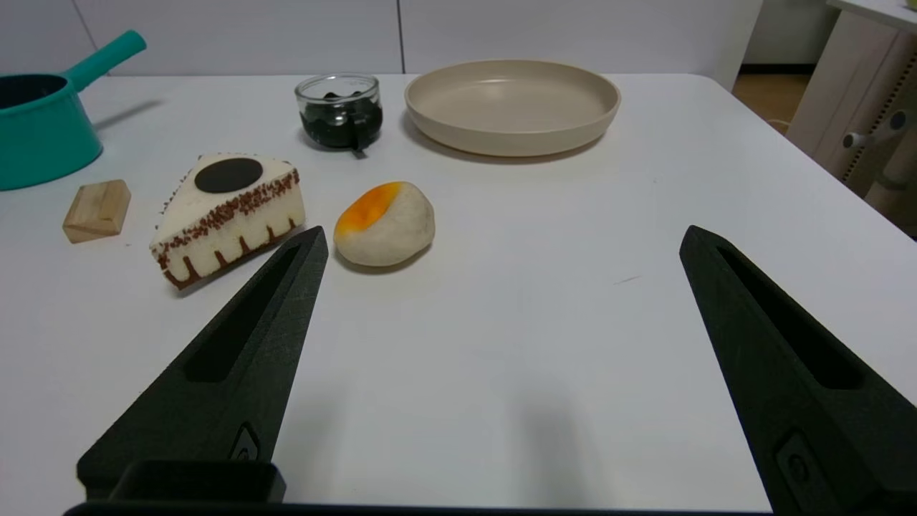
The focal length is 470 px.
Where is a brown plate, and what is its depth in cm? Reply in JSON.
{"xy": [512, 105], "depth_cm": 51.4}
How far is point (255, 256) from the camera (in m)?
0.309
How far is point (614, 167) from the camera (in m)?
0.410
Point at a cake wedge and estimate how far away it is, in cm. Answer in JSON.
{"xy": [227, 208], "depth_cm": 27.4}
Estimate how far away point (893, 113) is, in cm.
105.6
